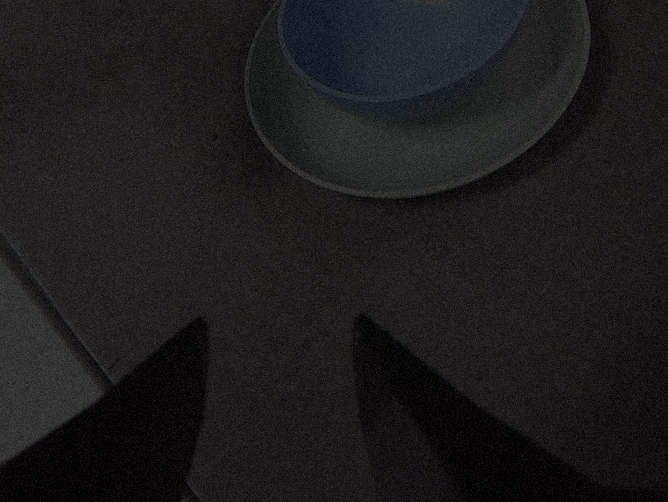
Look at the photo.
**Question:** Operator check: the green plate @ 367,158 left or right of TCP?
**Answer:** right

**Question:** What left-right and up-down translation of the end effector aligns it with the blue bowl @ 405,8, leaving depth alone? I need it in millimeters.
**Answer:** right 81 mm; up 56 mm

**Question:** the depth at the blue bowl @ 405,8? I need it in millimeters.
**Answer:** ~358 mm

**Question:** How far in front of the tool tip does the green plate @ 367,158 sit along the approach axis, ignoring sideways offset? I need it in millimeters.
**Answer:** ~217 mm

